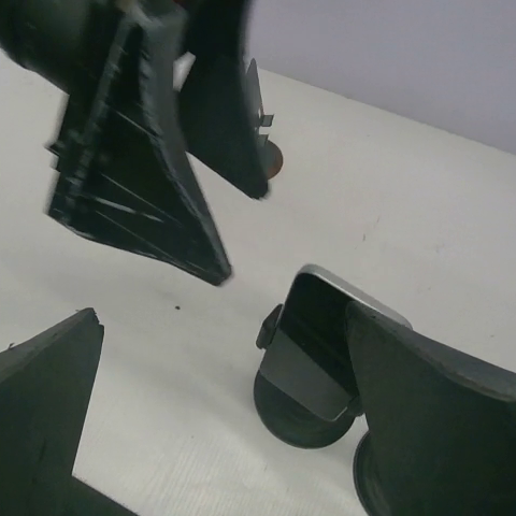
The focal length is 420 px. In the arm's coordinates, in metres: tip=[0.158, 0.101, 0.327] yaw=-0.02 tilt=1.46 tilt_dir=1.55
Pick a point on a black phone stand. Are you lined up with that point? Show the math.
Black phone stand: pixel (295, 417)
Spot straight below the gripper: (210, 455)
Error right in the picture ≈ 0.084 m
Error up in the picture ≈ 0.035 m
Picture right, in the arm's axes = (cos(yaw), sin(yaw)) = (cos(-0.02), sin(-0.02)) = (1.000, -0.020)
Picture up, in the arm's axes = (-sin(yaw), cos(yaw)) = (0.020, 1.000)
Move = error right × picture right + error up × picture up = 0.084 × (1.000, -0.020) + 0.035 × (0.020, 1.000) = (0.085, 0.033) m
Target = tip + move = (0.158, 0.101) + (0.085, 0.033) = (0.243, 0.134) m
Distance to move = √(0.085² + 0.033²) = 0.091 m
Lined up (within 0.02 m)? 0.091 ≥ 0.02, so no
